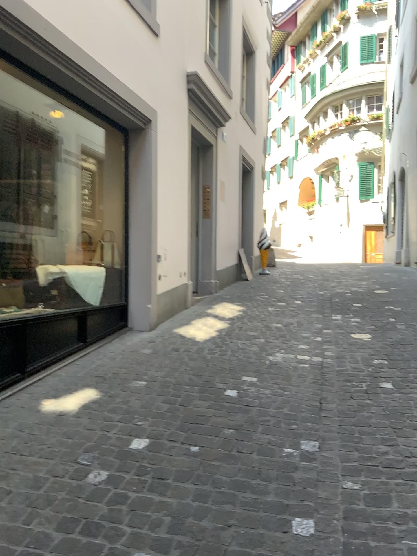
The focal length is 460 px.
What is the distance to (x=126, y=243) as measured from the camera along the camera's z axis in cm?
500

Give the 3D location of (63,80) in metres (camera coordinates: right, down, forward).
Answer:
(-1.13, -1.51, 3.57)

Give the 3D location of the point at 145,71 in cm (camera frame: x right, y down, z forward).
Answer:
(-64, -205, 463)

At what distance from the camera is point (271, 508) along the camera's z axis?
76.3 inches

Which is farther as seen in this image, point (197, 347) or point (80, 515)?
point (197, 347)

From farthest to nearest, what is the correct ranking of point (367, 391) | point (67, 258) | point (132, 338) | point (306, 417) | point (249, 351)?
point (67, 258)
point (132, 338)
point (249, 351)
point (367, 391)
point (306, 417)

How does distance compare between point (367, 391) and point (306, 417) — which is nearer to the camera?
point (306, 417)

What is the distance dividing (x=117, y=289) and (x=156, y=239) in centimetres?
67

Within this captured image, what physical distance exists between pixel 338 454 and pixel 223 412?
0.74 meters

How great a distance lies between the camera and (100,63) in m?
3.65

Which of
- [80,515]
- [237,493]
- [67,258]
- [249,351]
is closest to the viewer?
[80,515]

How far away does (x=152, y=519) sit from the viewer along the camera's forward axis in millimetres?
1855

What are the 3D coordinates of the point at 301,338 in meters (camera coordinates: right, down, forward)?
(0.88, 0.59, 4.39)

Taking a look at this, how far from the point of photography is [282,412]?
2.82 m

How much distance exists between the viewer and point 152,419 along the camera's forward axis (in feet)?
8.95

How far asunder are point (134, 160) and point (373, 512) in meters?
3.95

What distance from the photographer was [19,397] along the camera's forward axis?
3.02 metres

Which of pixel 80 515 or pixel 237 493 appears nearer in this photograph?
pixel 80 515

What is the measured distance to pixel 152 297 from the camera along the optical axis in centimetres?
482

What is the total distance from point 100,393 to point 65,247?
2022 millimetres

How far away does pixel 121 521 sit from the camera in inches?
72.5

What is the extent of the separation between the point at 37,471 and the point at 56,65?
2.67m

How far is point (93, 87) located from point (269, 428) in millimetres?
2893
